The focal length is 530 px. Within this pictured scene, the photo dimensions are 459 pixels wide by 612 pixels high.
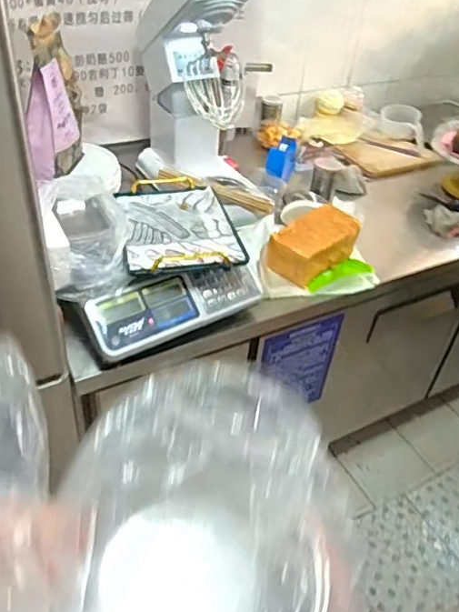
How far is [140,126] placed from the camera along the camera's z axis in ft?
4.859

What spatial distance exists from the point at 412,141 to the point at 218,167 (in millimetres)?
696

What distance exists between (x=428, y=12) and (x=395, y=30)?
135 mm

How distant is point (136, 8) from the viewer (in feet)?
4.289

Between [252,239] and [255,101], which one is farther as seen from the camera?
[255,101]

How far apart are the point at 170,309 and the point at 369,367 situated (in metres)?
0.885

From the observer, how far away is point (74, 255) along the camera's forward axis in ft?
2.838

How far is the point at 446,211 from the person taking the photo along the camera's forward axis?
51.23 inches

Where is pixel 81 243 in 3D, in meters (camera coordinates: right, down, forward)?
(-0.247, -0.105, 0.873)

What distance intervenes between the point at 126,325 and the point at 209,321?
6.26 inches

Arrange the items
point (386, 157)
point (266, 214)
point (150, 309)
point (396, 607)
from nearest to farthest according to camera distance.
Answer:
point (150, 309) → point (266, 214) → point (396, 607) → point (386, 157)

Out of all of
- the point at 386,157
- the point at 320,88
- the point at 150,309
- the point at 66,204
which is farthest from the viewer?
the point at 320,88

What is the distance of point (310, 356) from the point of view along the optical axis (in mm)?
1202

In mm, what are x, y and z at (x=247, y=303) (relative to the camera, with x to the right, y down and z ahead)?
(34, -6, 991)

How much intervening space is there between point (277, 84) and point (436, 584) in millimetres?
1488

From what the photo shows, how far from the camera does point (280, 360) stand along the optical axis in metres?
1.147

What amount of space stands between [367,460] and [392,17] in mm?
1436

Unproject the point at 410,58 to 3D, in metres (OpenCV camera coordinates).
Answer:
(0.644, -0.881, 1.859)

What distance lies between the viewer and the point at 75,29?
127.7cm

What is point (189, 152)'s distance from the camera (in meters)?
1.305

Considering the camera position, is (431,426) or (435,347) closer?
(435,347)

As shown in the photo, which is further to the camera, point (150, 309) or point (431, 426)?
point (431, 426)

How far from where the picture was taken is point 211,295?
0.973 metres
